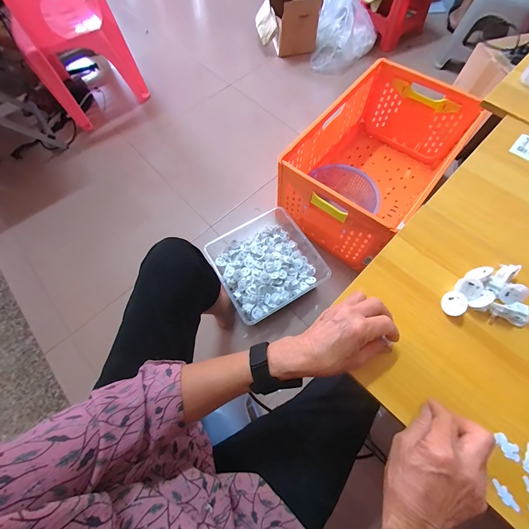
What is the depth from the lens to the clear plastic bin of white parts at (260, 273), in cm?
86.4
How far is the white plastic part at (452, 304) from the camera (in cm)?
37.5
